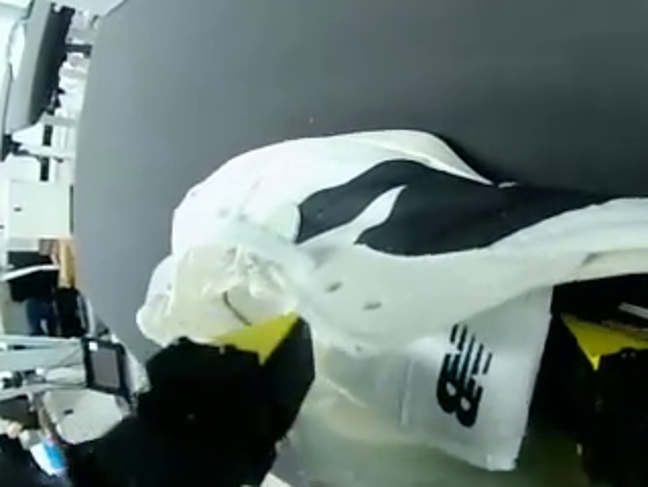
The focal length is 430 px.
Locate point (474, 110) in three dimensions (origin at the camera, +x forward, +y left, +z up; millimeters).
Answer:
(164, -62, 55)

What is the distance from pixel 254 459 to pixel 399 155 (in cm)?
11.8

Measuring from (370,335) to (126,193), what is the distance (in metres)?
0.40

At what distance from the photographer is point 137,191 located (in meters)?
0.39

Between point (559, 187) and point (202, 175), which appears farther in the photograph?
point (202, 175)

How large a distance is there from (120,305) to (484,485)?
0.44 meters

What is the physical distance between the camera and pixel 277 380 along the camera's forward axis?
0.09 m

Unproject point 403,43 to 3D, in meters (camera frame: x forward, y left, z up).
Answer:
(0.184, -0.035, 0.094)

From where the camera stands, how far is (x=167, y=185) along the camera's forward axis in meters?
0.34

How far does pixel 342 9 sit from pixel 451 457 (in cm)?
21.5

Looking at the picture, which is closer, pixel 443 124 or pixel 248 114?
pixel 443 124

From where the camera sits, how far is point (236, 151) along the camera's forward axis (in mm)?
272

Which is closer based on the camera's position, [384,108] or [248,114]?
[384,108]

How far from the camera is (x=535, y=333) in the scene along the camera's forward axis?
0.280ft

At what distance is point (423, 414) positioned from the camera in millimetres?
97

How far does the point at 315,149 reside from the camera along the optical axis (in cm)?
16.9

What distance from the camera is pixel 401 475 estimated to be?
9.3cm

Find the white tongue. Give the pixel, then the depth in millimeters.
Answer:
[456, 370], 91 millimeters
